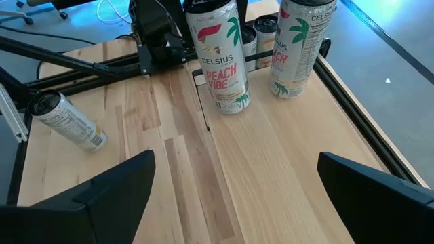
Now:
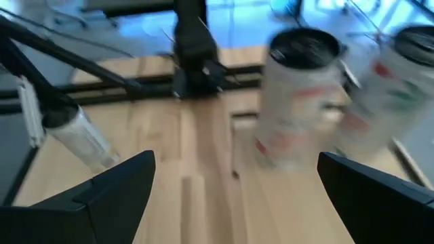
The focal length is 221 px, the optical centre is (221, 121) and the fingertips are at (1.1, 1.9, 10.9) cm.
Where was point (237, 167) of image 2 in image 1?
[207, 120]
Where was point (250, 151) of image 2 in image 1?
[212, 102]
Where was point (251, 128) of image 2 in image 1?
[205, 80]
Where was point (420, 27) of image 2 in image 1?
out of view
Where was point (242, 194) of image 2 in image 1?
[214, 140]
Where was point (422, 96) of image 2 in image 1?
[309, 27]
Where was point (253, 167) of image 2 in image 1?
[219, 116]
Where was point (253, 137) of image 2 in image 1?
[208, 88]
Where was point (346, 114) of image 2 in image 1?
[273, 52]
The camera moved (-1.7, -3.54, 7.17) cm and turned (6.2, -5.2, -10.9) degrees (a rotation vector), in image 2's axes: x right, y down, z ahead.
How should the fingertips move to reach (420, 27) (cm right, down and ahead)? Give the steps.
Match in image 1: out of view, so can't triangulate
Depth: about 16.5 cm
Right of the camera: about 15.0 cm
Down from the camera: about -7.1 cm
From the fingertips = (right, down, depth) - fingertips = (15.0, -7.1, 16.5) - (1.1, 1.9, 10.9) = (13.9, -9.0, 5.6) cm
Is that point where the fingertips would close? no
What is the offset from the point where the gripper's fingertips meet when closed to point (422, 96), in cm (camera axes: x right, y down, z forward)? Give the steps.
Match in image 1: (309, 27)
Lens distortion: small
With the camera's turn undone = (309, 27) rotated by (-6.2, 5.2, 10.9) degrees = (344, 71)
Shift in x = 344 - 422 = -78 px
Pixels from centre = 344 - 221 = 123 px
Depth = (focal length * move right - pixels from centre * move ahead) / shift = (221 * (-1.7) - 123 * 7.17) / (-78) = (-375.7 - 881.91) / (-78) = -1257.61 / (-78) = 16.1 cm
Right of the camera: about 14.9 cm
Down from the camera: about -1.9 cm
From the fingertips = (right, down, depth) - fingertips = (14.9, -1.9, 16.1) - (1.1, 1.9, 10.9) = (13.8, -3.8, 5.2) cm
Is that point where the fingertips would close? no
